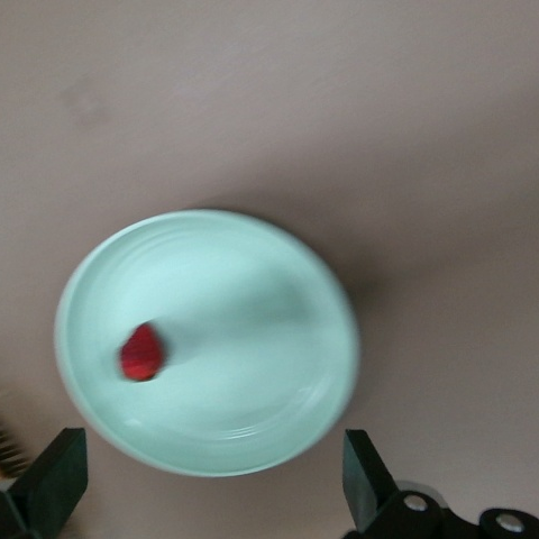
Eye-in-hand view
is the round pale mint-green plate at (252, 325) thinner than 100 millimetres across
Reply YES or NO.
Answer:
NO
